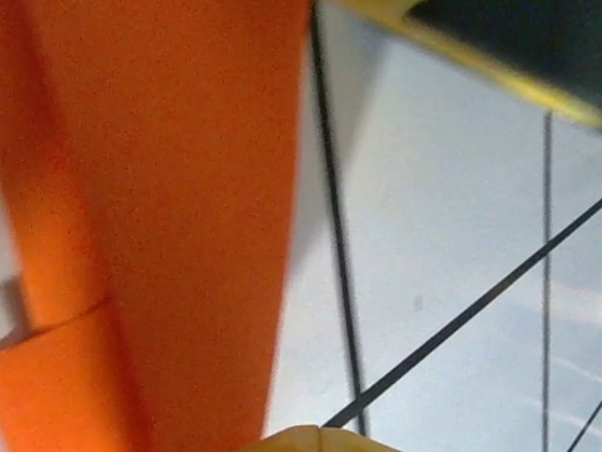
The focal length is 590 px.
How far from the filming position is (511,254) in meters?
0.17

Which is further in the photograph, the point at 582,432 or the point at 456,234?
the point at 582,432

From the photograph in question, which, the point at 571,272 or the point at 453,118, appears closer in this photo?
the point at 453,118

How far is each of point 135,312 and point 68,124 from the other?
27 millimetres

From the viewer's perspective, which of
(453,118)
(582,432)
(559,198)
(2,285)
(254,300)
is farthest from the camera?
(582,432)

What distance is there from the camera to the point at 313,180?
0.349ft

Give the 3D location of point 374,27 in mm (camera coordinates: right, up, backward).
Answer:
(14, 38, -113)

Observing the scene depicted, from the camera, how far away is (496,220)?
0.16m

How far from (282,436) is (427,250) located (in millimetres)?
66

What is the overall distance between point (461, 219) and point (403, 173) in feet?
0.10

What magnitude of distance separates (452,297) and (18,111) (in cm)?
11.3

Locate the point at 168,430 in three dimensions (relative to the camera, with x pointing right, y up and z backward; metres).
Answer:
(-0.020, -0.031, -0.088)

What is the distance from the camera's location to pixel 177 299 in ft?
0.28

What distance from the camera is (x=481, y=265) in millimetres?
158

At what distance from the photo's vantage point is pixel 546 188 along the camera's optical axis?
0.18 m

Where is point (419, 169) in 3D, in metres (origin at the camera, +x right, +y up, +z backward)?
(0.027, 0.013, -0.131)

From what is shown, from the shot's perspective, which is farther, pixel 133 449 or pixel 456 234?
pixel 456 234

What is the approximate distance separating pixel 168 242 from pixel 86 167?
0.02m

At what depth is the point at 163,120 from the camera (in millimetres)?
80

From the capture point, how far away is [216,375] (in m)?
0.09

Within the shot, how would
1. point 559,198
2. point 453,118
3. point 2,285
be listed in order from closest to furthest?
1. point 2,285
2. point 453,118
3. point 559,198

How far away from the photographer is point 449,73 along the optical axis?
0.13m

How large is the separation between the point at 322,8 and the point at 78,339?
0.221 ft
